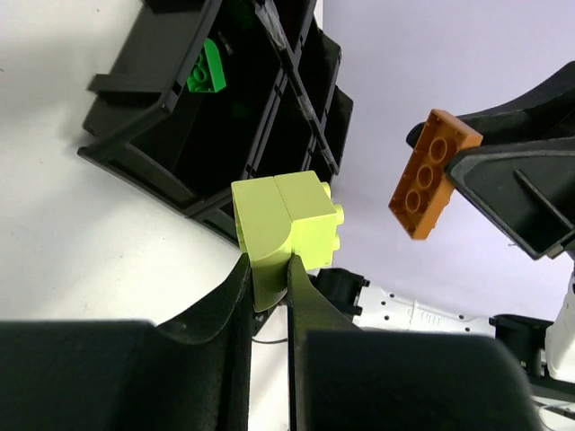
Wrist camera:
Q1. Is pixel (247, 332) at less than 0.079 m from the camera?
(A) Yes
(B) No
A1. B

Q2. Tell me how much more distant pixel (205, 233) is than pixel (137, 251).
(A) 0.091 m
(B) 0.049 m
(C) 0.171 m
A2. A

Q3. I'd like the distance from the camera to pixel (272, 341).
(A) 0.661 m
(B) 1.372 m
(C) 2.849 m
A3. A

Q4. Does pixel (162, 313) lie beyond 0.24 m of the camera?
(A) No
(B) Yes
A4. B

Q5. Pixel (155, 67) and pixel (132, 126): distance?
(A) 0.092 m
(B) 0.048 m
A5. B

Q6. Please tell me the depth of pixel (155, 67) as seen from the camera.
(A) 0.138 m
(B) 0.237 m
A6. B

